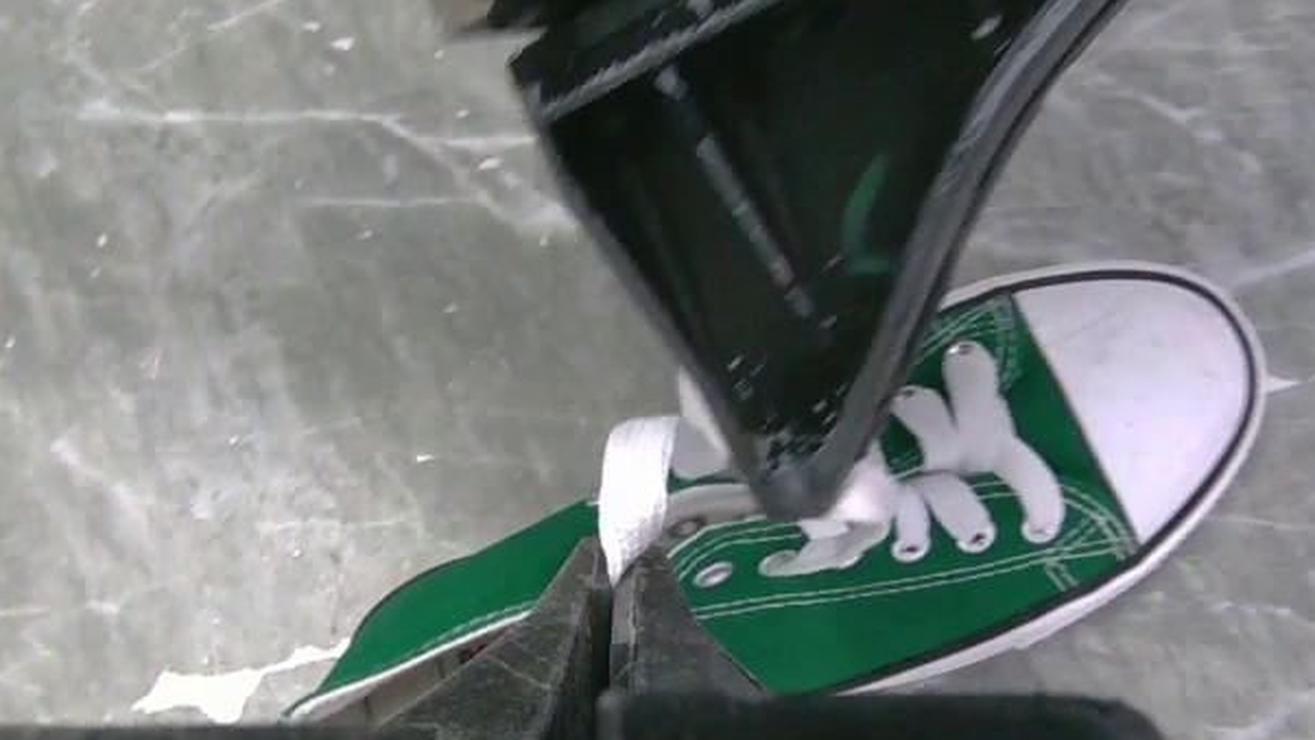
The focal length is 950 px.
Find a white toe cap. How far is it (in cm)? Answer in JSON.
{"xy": [1143, 337], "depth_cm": 23.6}
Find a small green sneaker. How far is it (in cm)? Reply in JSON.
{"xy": [1058, 452], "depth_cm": 23.5}
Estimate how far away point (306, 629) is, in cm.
28.4
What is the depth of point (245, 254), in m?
0.304
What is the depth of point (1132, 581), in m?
0.249
